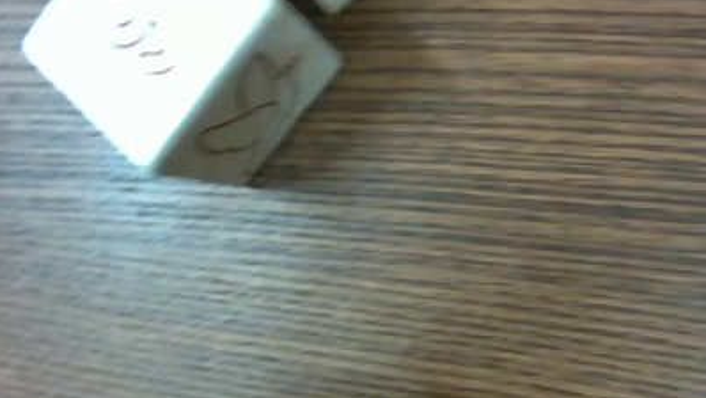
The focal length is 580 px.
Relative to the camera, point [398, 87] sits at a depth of 10.6 centimetres.
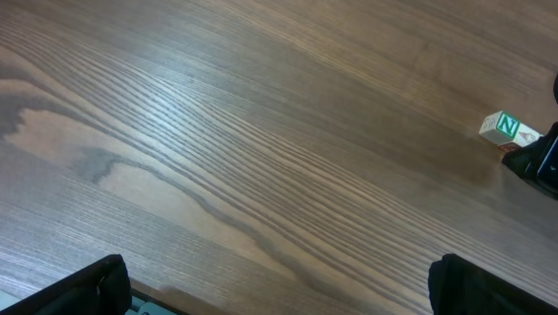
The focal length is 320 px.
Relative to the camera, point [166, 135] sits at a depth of 40.0 centimetres.
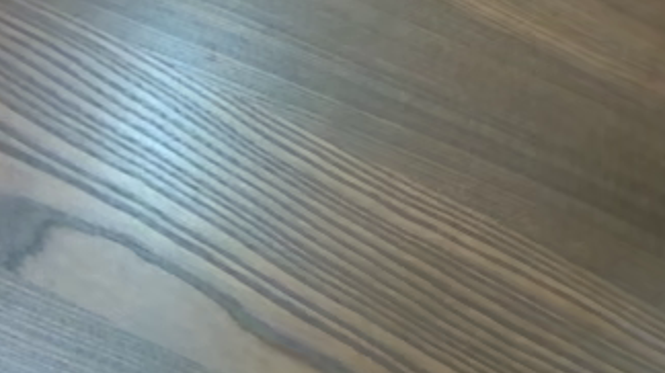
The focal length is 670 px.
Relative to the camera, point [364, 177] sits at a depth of 40.9 centimetres.
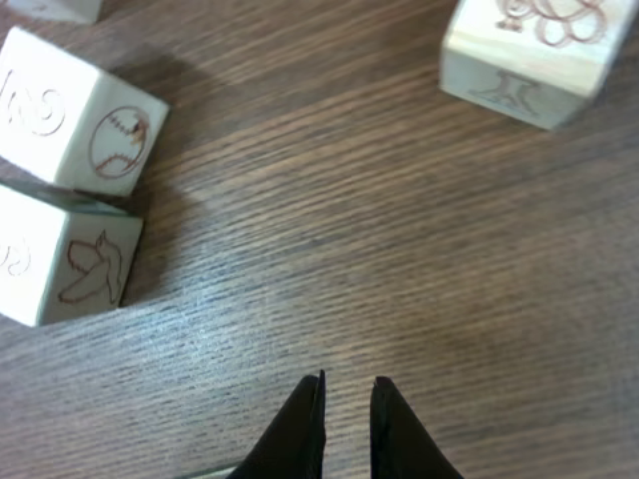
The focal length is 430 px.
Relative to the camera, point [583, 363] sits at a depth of 10.6 centimetres.
